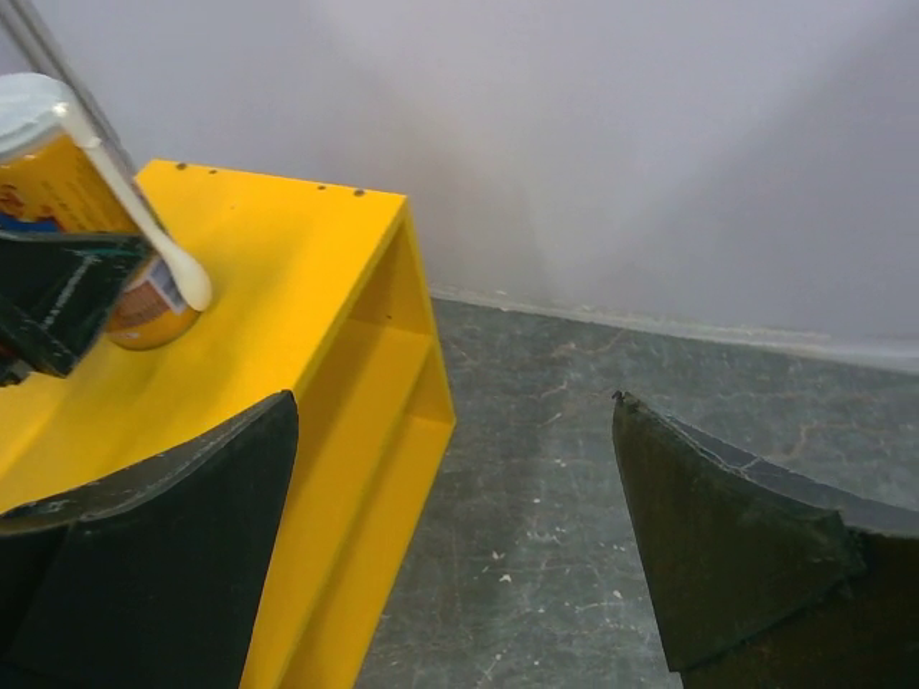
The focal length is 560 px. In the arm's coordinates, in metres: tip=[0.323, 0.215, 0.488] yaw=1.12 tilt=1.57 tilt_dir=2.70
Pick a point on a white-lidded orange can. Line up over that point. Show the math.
White-lidded orange can: at (55, 190)
Spot straight below the gripper: (512, 683)
Gap right in the image ≈ -0.187 m
Gap up in the image ≈ 0.137 m
Image right, in the arm's axes = (cos(yaw), sin(yaw)) = (cos(1.12), sin(1.12)) = (0.436, 0.900)
Image up, in the arm's axes = (-sin(yaw), cos(yaw)) = (-0.900, 0.436)
Move = gap right * image right + gap up * image up = -0.187 * (0.436, 0.900) + 0.137 * (-0.900, 0.436) = (-0.205, -0.109) m
New position = tip + move = (0.323, 0.215) + (-0.205, -0.109) = (0.118, 0.106) m
Length of the move = sqrt((-0.205)^2 + (-0.109)^2) = 0.232 m
Lined up before the move (within 0.02 m)? 0.232 >= 0.02, so no
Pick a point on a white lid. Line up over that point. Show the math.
White lid: at (33, 96)
Spot straight below the gripper: (512, 683)
Gap right in the image ≈ -0.191 m
Gap up in the image ≈ 0.165 m
Image right, in the arm's axes = (cos(yaw), sin(yaw)) = (cos(1.12), sin(1.12)) = (0.436, 0.900)
Image up, in the arm's axes = (-sin(yaw), cos(yaw)) = (-0.900, 0.436)
Move = gap right * image right + gap up * image up = -0.191 * (0.436, 0.900) + 0.165 * (-0.900, 0.436) = (-0.232, -0.100) m
New position = tip + move = (0.323, 0.215) + (-0.232, -0.100) = (0.091, 0.115) m
Length of the move = sqrt((-0.232)^2 + (-0.100)^2) = 0.253 m
Lined up before the move (within 0.02 m)? 0.253 >= 0.02, so no
